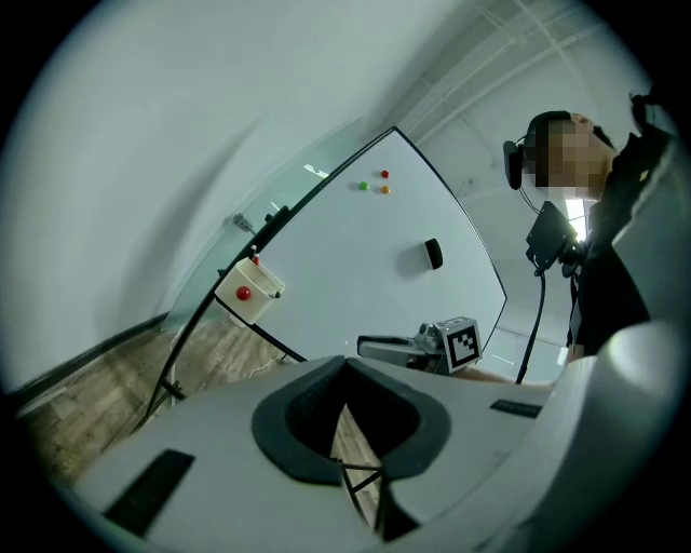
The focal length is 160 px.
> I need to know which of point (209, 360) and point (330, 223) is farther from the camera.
Point (209, 360), by depth.
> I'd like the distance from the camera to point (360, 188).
About 48.4 cm from the camera.
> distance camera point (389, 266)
It's about 52.3 cm away.
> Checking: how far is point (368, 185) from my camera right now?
Looks like 49.2 cm.
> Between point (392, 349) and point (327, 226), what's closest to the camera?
Point (392, 349) is closer to the camera.
